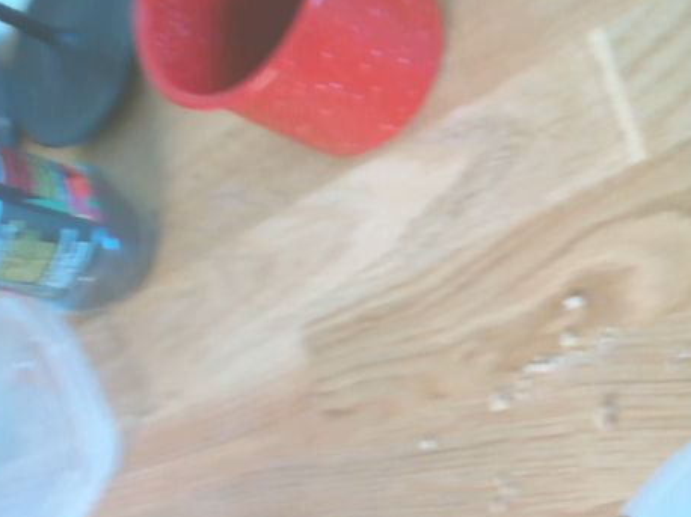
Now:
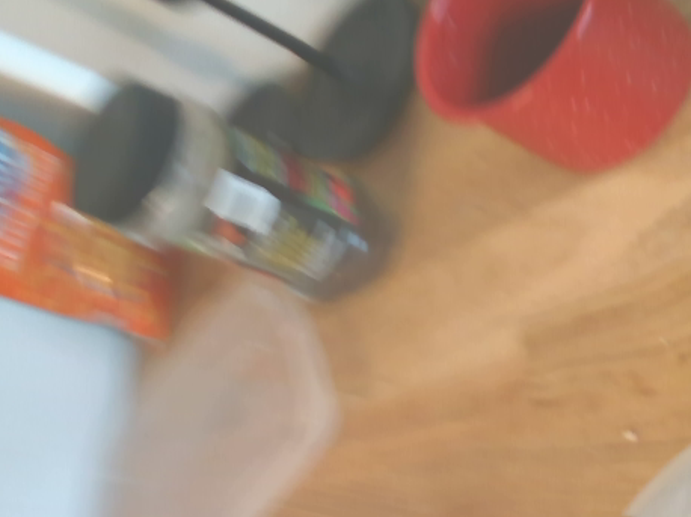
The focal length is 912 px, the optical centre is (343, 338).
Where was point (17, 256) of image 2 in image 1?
out of view
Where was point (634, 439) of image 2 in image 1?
[432, 447]
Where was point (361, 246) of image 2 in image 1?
[112, 245]
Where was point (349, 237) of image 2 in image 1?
[95, 237]
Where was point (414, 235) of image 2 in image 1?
[172, 230]
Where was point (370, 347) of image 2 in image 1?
[144, 360]
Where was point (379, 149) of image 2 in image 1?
[118, 129]
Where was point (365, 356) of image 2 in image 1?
[140, 370]
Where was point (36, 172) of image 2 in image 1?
out of view
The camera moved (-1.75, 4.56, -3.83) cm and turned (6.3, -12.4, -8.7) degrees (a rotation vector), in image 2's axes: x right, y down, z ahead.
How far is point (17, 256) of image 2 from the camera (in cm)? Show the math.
Same point in image 1: out of view, so can't triangulate
Estimated depth ≈ 63.9 cm
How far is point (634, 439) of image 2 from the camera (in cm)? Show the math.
Same point in image 1: (432, 447)
Lens distortion: small
With the camera's turn undone = (432, 447) rotated by (-6.3, 12.4, 8.7) degrees = (615, 587)
Parallax in y = 587 - 439 = 148 px
Pixels from centre = 587 - 338 = 249 px
Depth = (focal length * move down - pixels from centre * move ahead) / parallax = (912 * 4.56 - 249 * (-3.83)) / 148 = (4158.72 - (-953.67)) / 148 = 5112.39 / 148 = 34.5 cm
